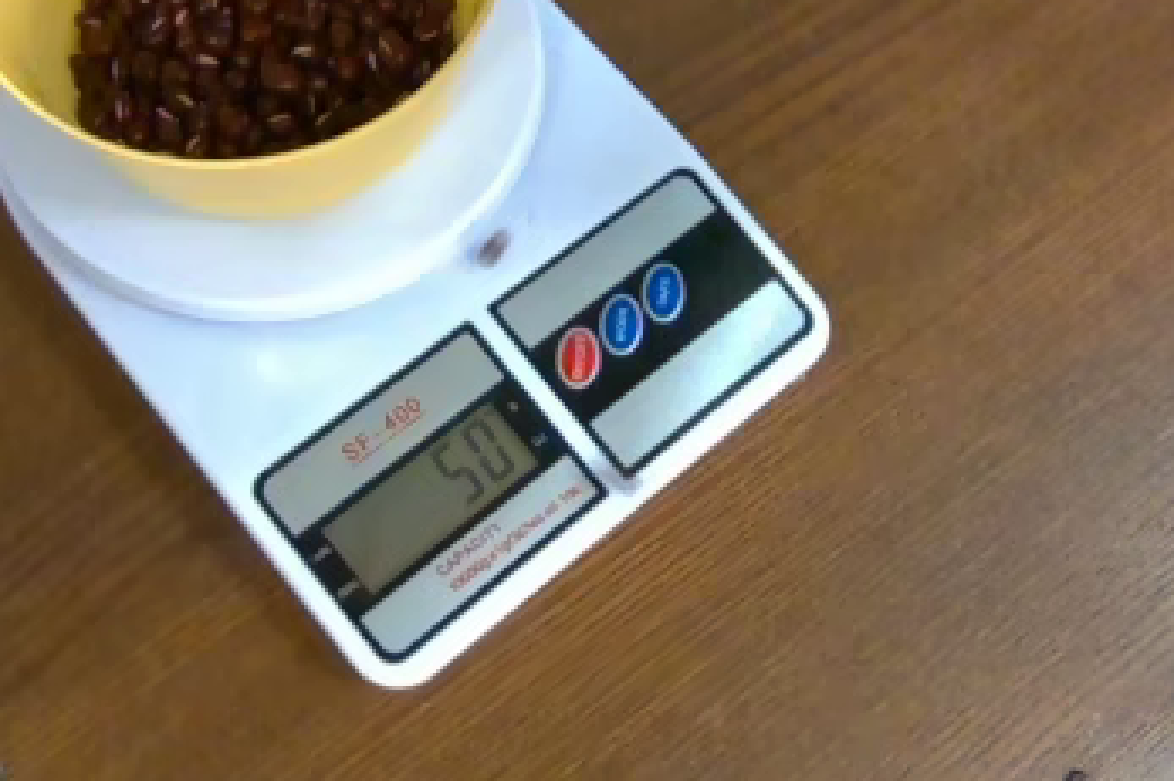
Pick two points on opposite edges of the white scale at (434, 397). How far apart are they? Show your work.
Actual span: about 15.1 cm
Opposite edges: (163, 416), (603, 57)
Span in pixels = sqrt((603 - 163)^2 + (416 - 57)^2) = 568 px
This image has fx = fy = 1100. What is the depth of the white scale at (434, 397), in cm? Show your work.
Distance from the camera = focal length * actual span / span in pixels = 1100 * 15.1 / 568 = 29.2 cm
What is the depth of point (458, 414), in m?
0.272
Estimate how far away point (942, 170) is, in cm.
32.2
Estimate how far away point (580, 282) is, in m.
0.283
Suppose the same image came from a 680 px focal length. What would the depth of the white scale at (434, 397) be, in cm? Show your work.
Distance from the camera = focal length * actual span / span in pixels = 680 * 15.1 / 568 = 18.1 cm
